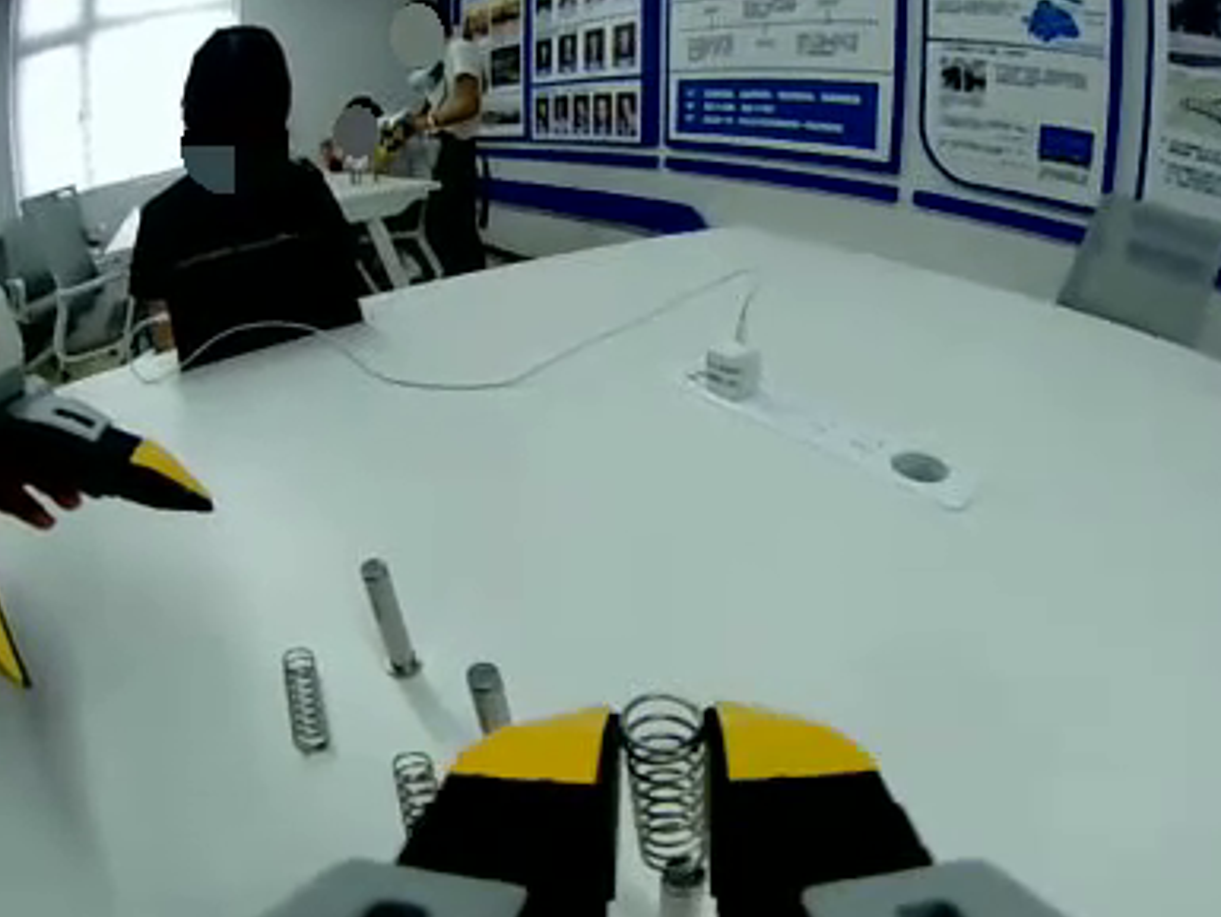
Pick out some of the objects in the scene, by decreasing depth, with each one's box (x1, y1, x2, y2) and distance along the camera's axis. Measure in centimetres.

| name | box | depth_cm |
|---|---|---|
| gray chair | [365, 203, 444, 292] | 224.9 |
| black monitor | [168, 235, 362, 368] | 58.7 |
| white power adapter | [704, 340, 761, 403] | 51.5 |
| white power strip | [682, 365, 977, 511] | 43.8 |
| metal cylinder | [362, 558, 422, 679] | 24.1 |
| metal cylinder | [466, 663, 511, 736] | 19.5 |

